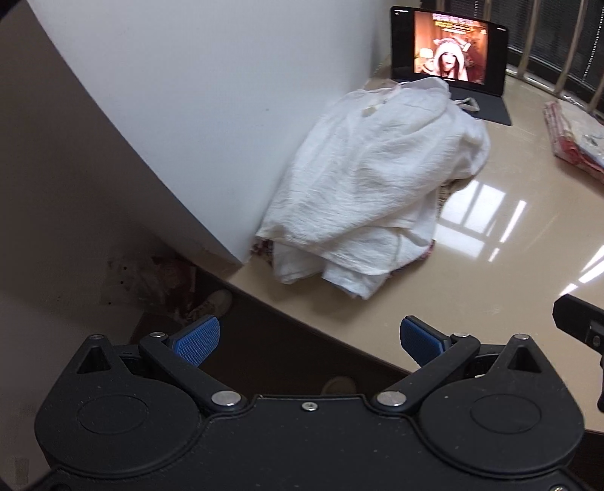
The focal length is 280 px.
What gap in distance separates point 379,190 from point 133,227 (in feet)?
3.005

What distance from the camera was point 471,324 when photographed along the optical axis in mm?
322

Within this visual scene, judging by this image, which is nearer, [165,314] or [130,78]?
[130,78]

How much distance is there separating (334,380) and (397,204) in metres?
0.722

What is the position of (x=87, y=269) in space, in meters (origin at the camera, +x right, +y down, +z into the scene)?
(-0.787, 0.073, 0.767)

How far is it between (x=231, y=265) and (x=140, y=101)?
0.967ft

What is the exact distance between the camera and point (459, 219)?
15.39 inches

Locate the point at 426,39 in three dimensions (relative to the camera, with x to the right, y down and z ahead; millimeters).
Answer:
(273, -486, 474)

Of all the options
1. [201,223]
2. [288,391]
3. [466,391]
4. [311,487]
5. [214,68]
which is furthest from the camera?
[288,391]

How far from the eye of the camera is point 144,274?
35.62 inches

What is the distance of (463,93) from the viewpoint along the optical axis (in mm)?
519

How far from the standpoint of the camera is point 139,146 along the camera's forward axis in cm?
21.1

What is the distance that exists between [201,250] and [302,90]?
0.312 metres

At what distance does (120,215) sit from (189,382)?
99.9 cm

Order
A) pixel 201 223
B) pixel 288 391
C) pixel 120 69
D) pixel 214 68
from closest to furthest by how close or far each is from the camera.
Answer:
pixel 120 69, pixel 214 68, pixel 201 223, pixel 288 391

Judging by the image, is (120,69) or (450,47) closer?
(120,69)

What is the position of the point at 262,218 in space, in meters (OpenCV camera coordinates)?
(-0.072, -0.046, 0.430)

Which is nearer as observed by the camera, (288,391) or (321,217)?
(321,217)

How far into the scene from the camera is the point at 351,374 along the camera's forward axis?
887 millimetres

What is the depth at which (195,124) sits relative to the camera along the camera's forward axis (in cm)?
25.8

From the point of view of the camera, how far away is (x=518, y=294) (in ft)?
1.050

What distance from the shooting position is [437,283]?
358 mm

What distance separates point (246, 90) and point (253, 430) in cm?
34.2
